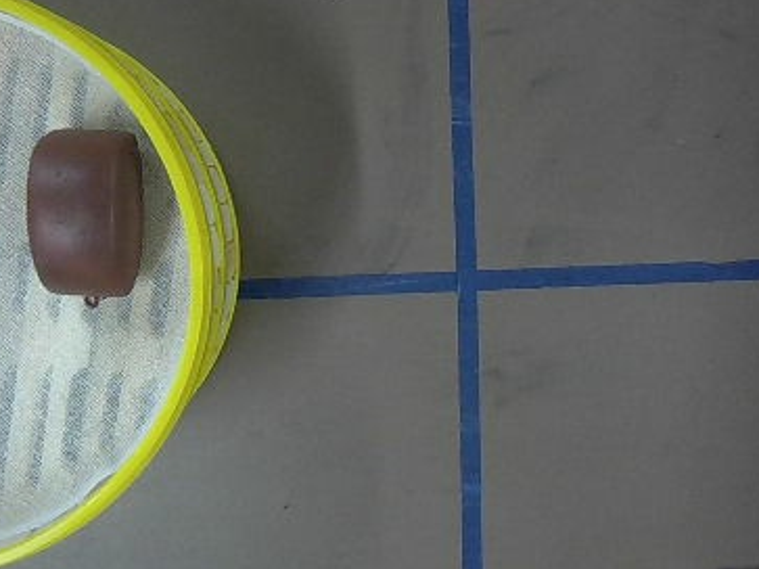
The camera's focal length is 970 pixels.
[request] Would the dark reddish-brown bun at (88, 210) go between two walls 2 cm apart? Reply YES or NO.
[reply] NO.
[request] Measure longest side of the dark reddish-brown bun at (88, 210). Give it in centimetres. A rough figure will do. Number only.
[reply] 6
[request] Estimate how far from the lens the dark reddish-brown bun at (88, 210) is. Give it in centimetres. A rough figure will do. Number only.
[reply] 35
